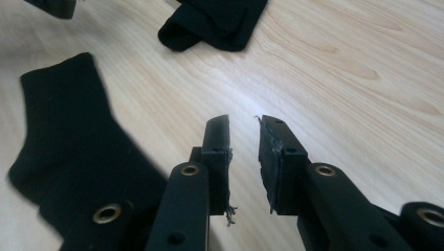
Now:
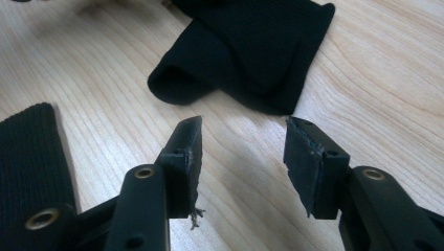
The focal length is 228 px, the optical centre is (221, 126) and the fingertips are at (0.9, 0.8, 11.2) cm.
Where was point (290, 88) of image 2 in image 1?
[242, 35]
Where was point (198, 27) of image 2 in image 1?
[187, 5]
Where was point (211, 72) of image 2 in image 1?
[195, 28]
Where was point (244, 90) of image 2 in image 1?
[215, 38]
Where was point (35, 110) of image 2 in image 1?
[81, 59]
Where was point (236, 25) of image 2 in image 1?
[211, 3]
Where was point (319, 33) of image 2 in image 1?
[260, 6]
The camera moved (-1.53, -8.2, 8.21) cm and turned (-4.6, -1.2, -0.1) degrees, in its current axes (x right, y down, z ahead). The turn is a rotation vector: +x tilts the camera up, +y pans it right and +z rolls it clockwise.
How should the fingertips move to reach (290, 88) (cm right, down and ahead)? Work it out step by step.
Match in image 1: (242, 35)
Lens distortion: small
With the camera's turn undone = (242, 35) rotated by (4.6, 1.2, 0.1) degrees = (248, 13)
Disparity in y = 13 - 88 = -75 px
Pixels from centre = 13 - 126 = -113 px
Depth = (focal length * move down - pixels from centre * move ahead) / disparity = (228 * (-8.2) - (-113) * 8.21) / (-75) = (-1869.6 - (-927.73)) / (-75) = -941.87 / (-75) = 12.6 cm
Right of the camera = (x - centre x) * depth / focal length = (290 - 221) * 12.6 / 228 = 3.8 cm
Down from the camera = (y - centre y) * depth / focal length = (88 - 126) * 12.6 / 228 = -2.1 cm
Offset = (right, down, depth) - fingertips = (3.8, -2.1, 12.6) - (0.9, 0.8, 11.2) = (2.9, -2.9, 1.4) cm
Would the fingertips close on that exact spot? no
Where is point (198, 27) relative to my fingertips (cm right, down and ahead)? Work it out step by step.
Match in image 1: (187, 5)
Lens distortion: small
With the camera's turn undone = (187, 5) rotated by (4.6, 1.2, 0.1) degrees = (191, -19)
Disparity in y = -19 - 27 = -46 px
Pixels from centre = -19 - 126 = -145 px
Depth = (focal length * move down - pixels from centre * move ahead) / disparity = (228 * (-8.2) - (-145) * 8.21) / (-46) = (-1869.6 - (-1190.45)) / (-46) = -679.15 / (-46) = 14.8 cm
Right of the camera = (x - centre x) * depth / focal length = (198 - 221) * 14.8 / 228 = -1.5 cm
Down from the camera = (y - centre y) * depth / focal length = (27 - 126) * 14.8 / 228 = -6.4 cm
Offset = (right, down, depth) - fingertips = (-1.5, -6.4, 14.8) - (0.9, 0.8, 11.2) = (-2.4, -7.2, 3.6) cm
Would the fingertips close on that exact spot? no
